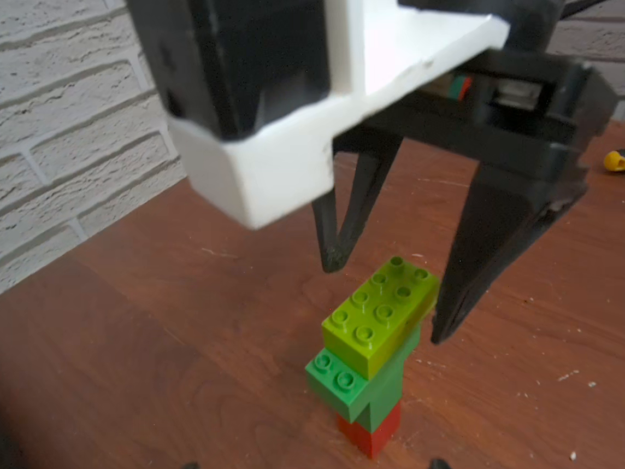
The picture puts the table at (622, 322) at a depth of 0.288 metres.
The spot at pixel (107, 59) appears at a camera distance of 0.498 metres.
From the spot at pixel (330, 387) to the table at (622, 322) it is 0.265 metres.
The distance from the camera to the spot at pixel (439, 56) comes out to 0.095 metres.
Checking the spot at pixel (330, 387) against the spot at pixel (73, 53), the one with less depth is the spot at pixel (330, 387).
